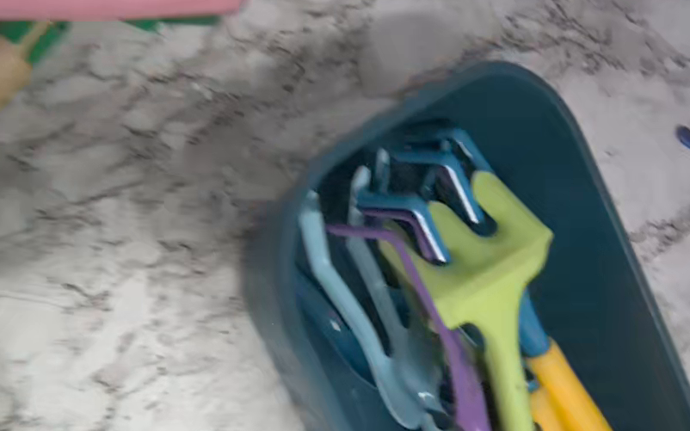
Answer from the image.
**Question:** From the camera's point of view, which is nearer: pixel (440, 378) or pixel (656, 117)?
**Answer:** Pixel (440, 378).

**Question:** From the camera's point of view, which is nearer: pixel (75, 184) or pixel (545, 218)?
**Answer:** Pixel (75, 184).

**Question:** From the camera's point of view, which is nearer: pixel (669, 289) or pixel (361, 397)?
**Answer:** Pixel (361, 397).

